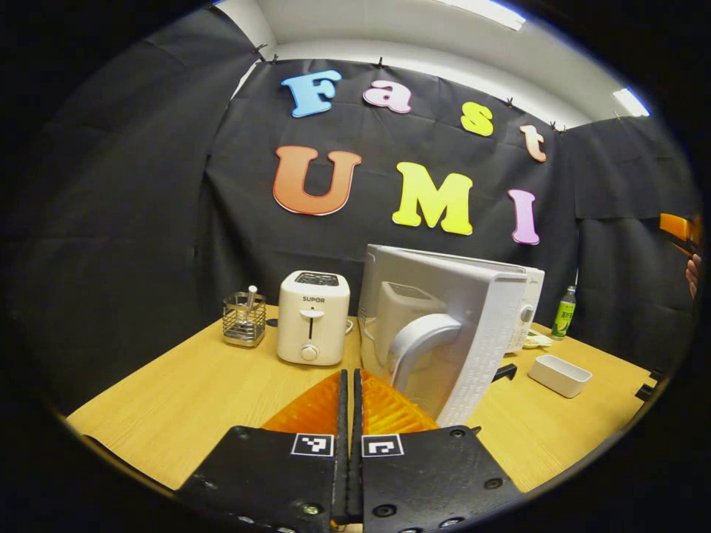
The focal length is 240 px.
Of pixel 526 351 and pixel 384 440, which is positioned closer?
pixel 384 440

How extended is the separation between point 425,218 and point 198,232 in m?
0.82

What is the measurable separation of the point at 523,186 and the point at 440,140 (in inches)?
18.13

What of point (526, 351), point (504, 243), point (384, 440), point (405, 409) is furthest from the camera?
point (504, 243)

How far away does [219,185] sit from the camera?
26.97 inches

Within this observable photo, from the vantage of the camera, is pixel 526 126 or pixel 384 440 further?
pixel 526 126

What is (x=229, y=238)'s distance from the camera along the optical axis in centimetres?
72.7

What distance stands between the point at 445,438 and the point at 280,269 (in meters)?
0.75

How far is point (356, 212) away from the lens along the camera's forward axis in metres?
0.80

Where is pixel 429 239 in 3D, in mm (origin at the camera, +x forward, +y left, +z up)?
(847, -274, 115)

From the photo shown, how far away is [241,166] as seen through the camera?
0.70m

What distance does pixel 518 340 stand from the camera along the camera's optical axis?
45.4 cm

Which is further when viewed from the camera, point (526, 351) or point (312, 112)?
point (312, 112)

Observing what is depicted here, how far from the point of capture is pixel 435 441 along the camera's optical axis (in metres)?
0.06

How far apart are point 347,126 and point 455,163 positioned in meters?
0.47

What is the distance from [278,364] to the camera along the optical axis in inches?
14.42

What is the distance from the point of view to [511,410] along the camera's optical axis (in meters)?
0.24

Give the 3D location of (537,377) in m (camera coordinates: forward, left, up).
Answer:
(0.318, -0.363, -0.250)

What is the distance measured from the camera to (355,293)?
0.80m

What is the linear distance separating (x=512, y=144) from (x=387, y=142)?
2.151 ft

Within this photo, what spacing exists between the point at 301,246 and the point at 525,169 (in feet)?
3.62

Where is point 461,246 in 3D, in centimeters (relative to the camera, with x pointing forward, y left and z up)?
(85.0, -40.8, 9.0)

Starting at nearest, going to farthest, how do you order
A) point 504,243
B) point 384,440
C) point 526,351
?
point 384,440 < point 526,351 < point 504,243
